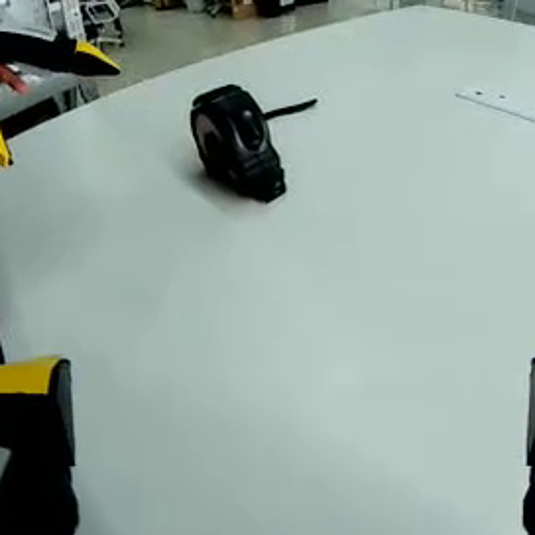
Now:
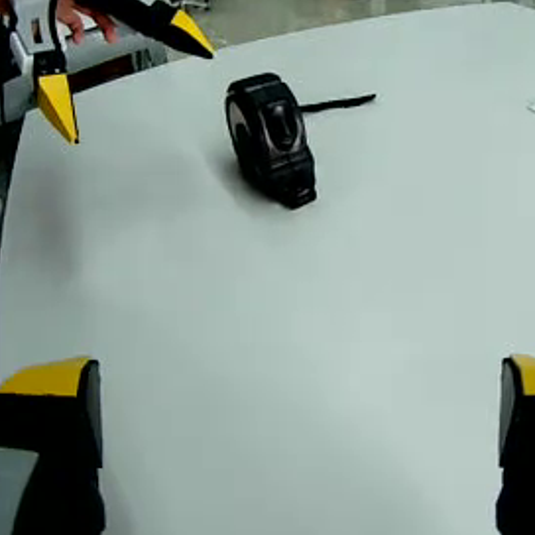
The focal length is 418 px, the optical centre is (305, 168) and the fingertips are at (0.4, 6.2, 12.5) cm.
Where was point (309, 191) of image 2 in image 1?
[280, 184]
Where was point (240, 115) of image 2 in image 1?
[210, 124]
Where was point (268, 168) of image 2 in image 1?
[242, 168]
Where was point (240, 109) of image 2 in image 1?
[210, 118]
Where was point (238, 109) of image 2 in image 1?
[208, 119]
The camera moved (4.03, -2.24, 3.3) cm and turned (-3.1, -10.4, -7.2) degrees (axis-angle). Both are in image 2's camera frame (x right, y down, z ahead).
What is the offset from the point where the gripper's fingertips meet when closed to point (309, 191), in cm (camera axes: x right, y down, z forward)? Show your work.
In image 1: (280, 184)
Lens distortion: small
Without the rotation = (280, 184) rotated by (3.1, 10.4, 7.2) degrees = (356, 163)
Shift in x = 356 - 309 = 47 px
Pixels from centre = 356 - 305 = 51 px
Depth = (focal length · move right - pixels from centre · move ahead) / shift = (418 · 4.03 - 51 · 3.3) / 47 = (1684.54 - 168.3) / 47 = 1516.24 / 47 = 32.3 cm
Right of the camera = (x - centre x) · depth / focal length = (309 - 305) · 32.3 / 418 = 0.3 cm
Down from the camera = (y - centre y) · depth / focal length = (191 - 168) · 32.3 / 418 = 1.8 cm
Offset = (right, down, depth) - fingertips = (0.3, 1.8, 32.3) - (0.4, 6.2, 12.5) = (-0.1, -4.4, 19.8) cm
Is that point where the fingertips would close? no
